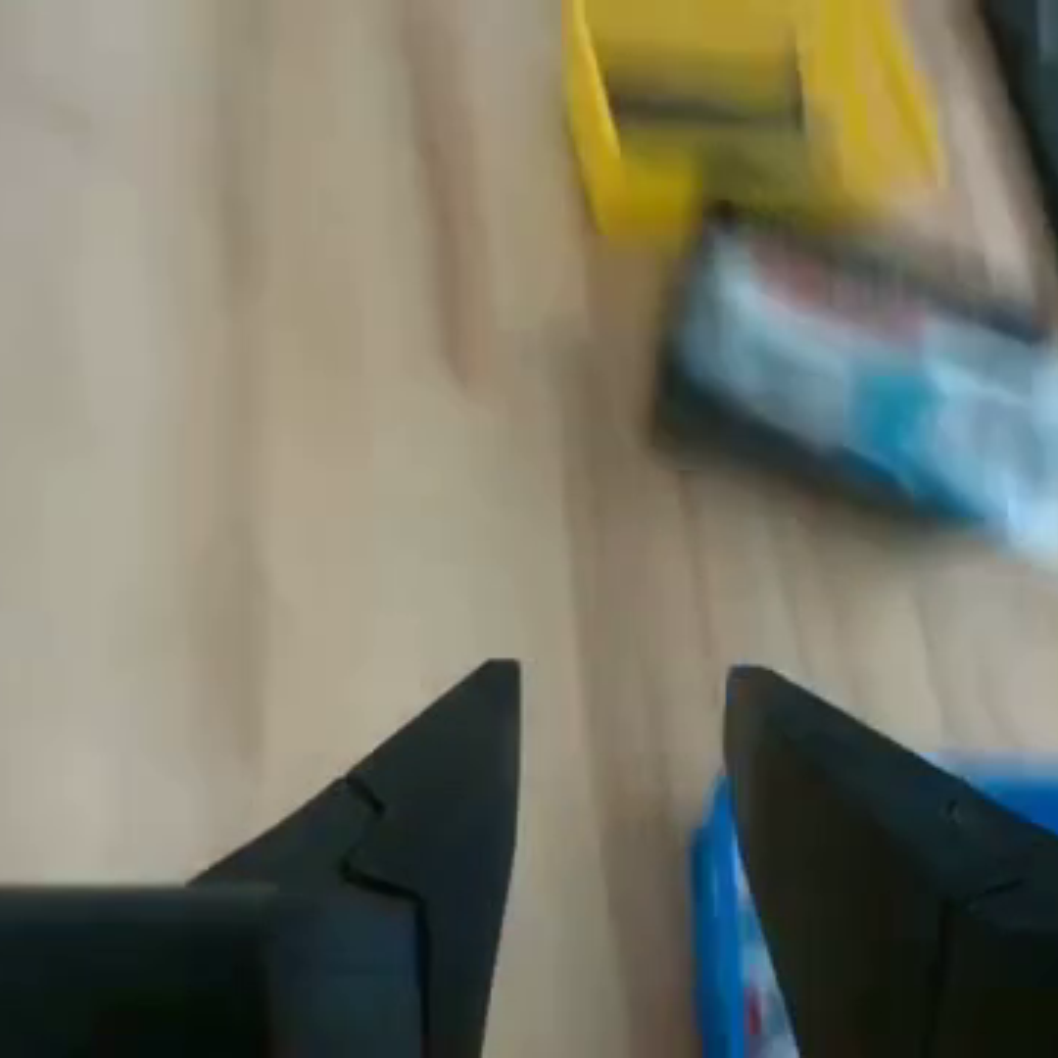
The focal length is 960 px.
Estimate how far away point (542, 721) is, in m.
0.32
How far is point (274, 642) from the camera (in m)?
0.31
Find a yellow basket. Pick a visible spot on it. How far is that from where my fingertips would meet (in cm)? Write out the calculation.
Where the fingertips would meet: at (645, 698), depth ≈ 10.9 cm
Yellow basket: at (747, 63), depth ≈ 43.0 cm
Forward = object depth - fingertip depth = 43.0 - 10.9 = 32.1 cm
Right of the fingertips ≈ 7.8 cm
Down from the fingertips ≈ -23.2 cm
Total distance = √(forward² + right² + down²) = √(32.1² + 7.8² + (-23.2)²) = 40.4 cm
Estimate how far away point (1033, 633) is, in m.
0.39
